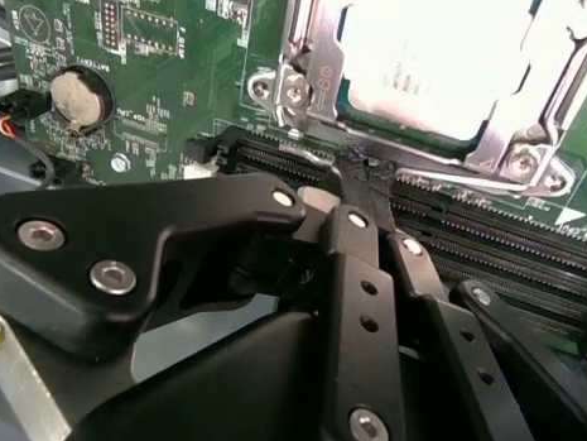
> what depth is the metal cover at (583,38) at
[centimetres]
The range from the camera to the metal cover at (583,38) is 12 centimetres.
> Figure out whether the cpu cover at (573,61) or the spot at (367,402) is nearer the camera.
Depth-wise, of the spot at (367,402) and the cpu cover at (573,61), the nearer is the spot at (367,402).
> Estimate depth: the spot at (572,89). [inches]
The camera sees the spot at (572,89) at a depth of 5 inches.
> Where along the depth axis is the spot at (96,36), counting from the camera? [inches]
The z-distance from the camera to the spot at (96,36) is 7 inches.
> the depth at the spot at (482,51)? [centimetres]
The distance between the lens and the spot at (482,51) is 13 centimetres.
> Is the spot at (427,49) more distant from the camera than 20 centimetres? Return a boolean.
false
